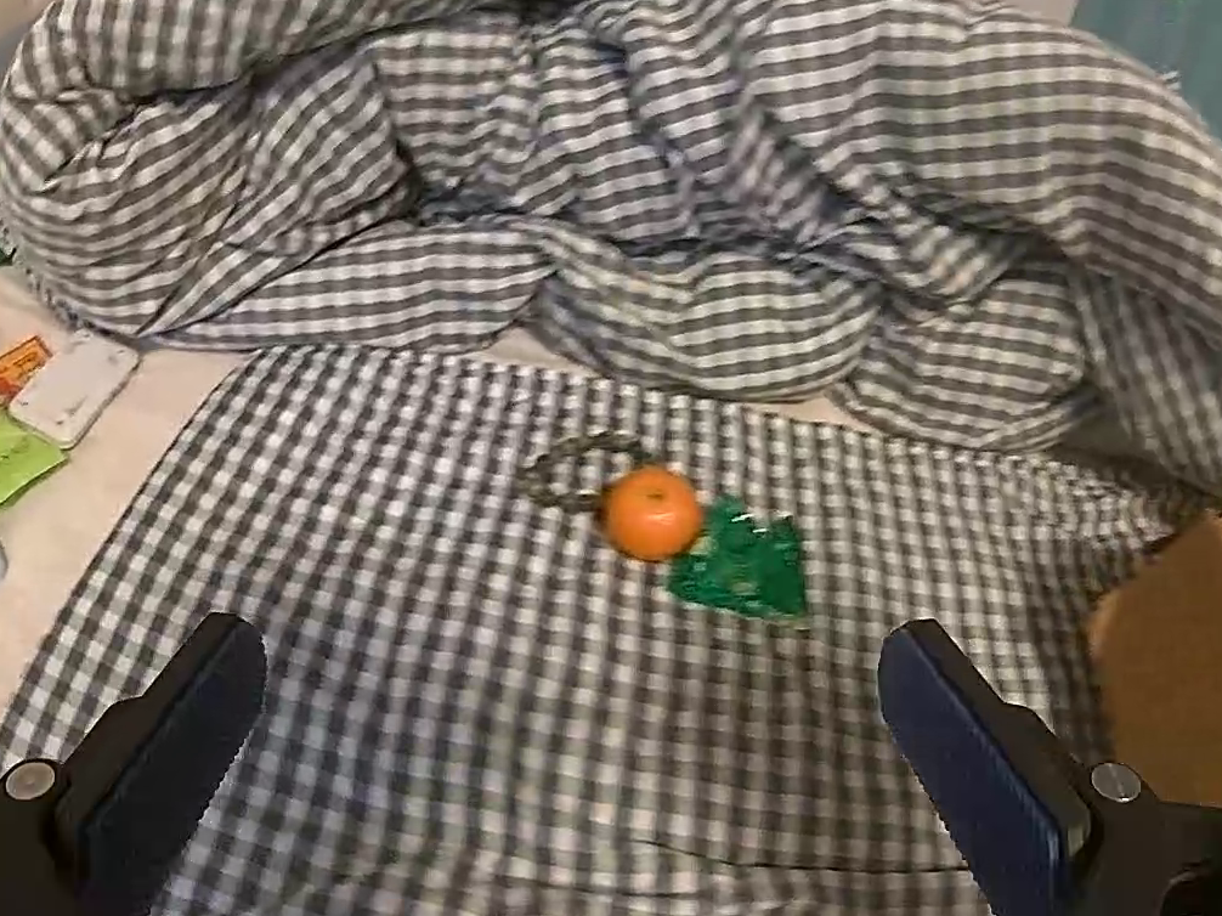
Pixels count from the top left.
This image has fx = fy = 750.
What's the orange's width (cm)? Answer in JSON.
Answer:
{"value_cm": 6}
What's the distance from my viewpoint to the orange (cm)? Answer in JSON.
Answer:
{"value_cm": 42}
